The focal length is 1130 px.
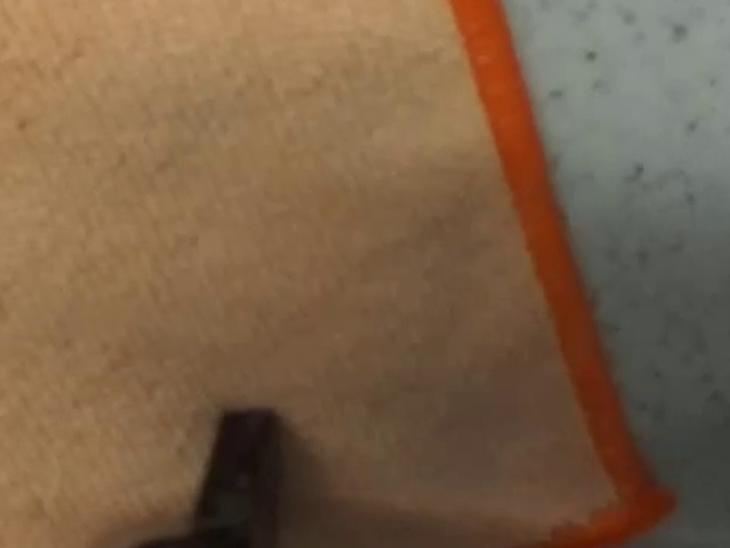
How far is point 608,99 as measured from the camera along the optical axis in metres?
0.15

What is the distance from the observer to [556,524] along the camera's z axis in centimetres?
17.3

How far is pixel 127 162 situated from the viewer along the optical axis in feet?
0.47

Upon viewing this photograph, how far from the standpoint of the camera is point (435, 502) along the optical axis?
0.553 feet

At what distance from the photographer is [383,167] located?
148 millimetres

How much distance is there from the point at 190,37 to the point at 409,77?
0.091 ft

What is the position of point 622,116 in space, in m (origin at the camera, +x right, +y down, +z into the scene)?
(0.034, -0.021, 0.151)

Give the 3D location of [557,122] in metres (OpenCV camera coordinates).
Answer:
(0.025, -0.020, 0.150)

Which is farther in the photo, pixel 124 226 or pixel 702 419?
pixel 702 419

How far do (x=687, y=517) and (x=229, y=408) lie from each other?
7.5 cm

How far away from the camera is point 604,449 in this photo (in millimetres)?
170

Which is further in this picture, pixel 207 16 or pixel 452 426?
pixel 452 426

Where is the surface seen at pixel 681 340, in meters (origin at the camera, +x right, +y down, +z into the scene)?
(0.046, 0.010, 0.166)

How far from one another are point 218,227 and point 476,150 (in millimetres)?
35

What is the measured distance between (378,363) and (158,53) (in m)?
0.05

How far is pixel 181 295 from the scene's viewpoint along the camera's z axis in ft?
0.49

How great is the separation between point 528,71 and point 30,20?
0.06 meters

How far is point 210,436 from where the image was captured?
0.16 m

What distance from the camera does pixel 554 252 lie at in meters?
0.16

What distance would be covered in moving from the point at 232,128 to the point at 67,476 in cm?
5.5

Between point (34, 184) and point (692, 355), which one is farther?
point (692, 355)
